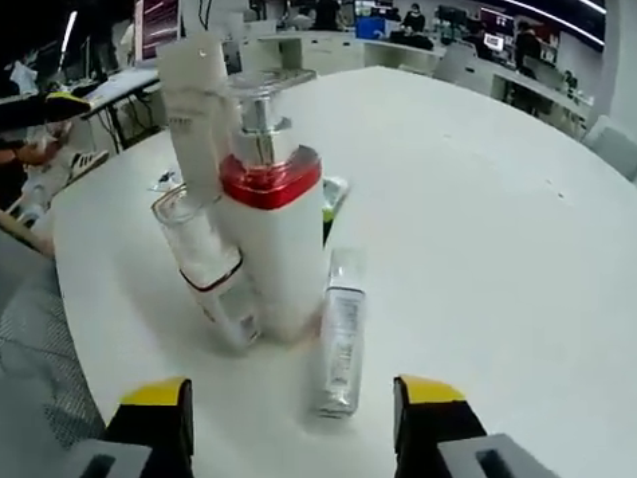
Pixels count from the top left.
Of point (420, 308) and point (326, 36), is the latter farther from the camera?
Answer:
Yes.
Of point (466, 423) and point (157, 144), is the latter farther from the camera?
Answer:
Yes.
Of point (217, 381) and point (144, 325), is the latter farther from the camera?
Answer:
Yes.
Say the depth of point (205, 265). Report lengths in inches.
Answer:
4.7 in.
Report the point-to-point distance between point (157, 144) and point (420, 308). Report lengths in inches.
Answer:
20.3 in.
